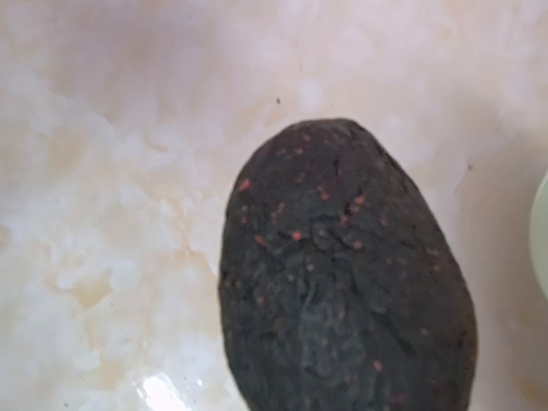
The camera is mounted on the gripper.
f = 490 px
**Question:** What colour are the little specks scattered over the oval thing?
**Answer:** Reddish-orange

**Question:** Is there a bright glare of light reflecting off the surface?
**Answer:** Yes, near the bottom left.

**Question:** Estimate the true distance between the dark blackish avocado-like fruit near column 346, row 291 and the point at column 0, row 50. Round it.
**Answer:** ~30 centimetres

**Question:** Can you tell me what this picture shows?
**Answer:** A dark, wrinkled, oval object resembling an avocado sits on a glossy marbled surface, with part of a pale rounded object at the right edge.

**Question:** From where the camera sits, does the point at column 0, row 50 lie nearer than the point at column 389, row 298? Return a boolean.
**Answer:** false

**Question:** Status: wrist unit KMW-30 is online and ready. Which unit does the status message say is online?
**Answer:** KMW-30

